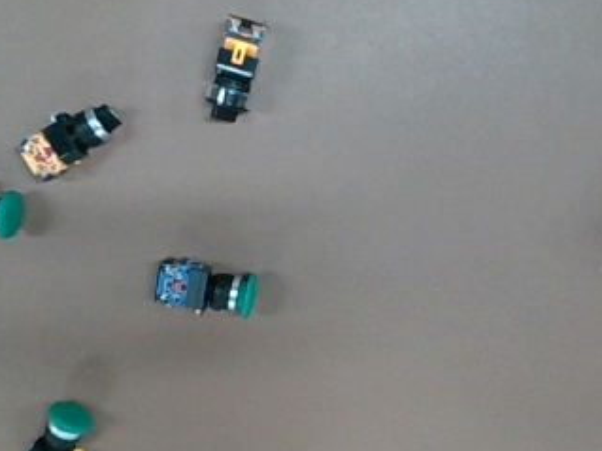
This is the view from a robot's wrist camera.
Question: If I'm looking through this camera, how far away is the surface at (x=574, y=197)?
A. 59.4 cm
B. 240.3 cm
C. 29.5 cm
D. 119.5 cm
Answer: A.

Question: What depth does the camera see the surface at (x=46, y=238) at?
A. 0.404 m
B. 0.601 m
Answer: B.

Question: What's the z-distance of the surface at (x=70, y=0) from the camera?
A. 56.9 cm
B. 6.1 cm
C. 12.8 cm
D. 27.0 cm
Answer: A.

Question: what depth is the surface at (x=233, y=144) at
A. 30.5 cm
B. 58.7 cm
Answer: B.

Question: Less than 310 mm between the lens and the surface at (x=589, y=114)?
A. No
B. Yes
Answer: A.

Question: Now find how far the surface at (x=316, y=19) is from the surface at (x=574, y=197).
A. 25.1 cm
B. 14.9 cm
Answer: A.

